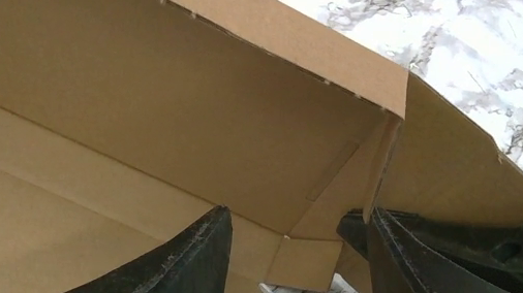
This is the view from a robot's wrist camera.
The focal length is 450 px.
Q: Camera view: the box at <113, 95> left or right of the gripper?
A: The answer is left.
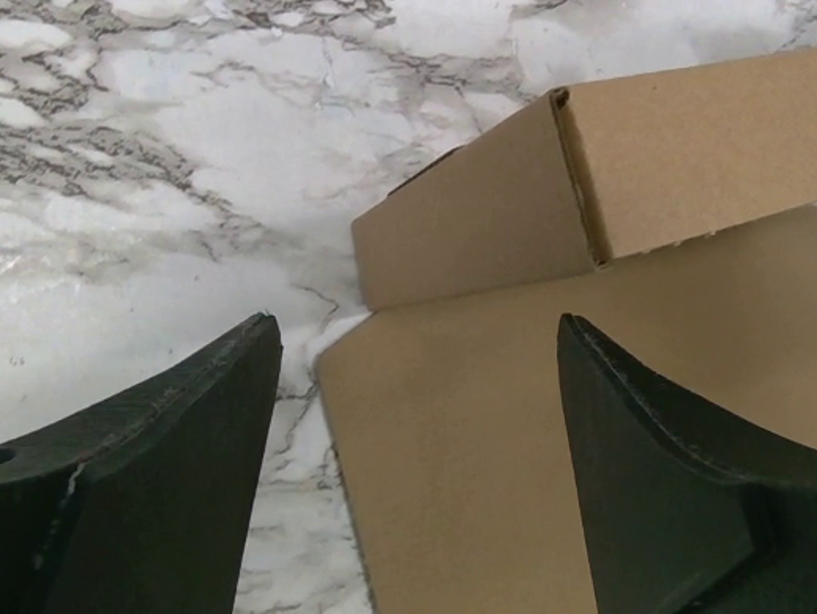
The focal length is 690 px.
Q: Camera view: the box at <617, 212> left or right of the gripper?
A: The answer is right.
